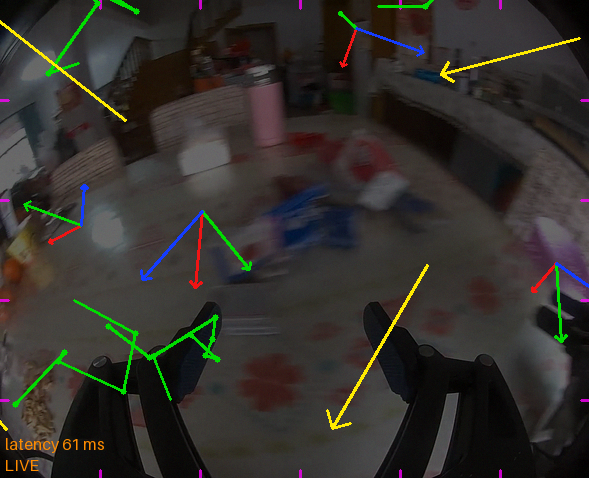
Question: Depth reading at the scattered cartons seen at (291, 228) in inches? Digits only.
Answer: 8.3

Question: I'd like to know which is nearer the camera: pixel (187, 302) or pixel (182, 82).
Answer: pixel (187, 302)

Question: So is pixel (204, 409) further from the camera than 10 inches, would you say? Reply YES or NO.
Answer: NO

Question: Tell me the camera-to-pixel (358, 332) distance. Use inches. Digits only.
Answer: 7.3

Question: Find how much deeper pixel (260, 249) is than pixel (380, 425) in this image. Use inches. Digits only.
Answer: 3.2

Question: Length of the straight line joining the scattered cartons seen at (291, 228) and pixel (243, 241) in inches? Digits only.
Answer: 1.9

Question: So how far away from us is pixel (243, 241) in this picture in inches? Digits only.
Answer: 8.3

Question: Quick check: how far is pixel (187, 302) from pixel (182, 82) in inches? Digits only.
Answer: 113.3

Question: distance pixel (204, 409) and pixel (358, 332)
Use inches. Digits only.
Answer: 6.0

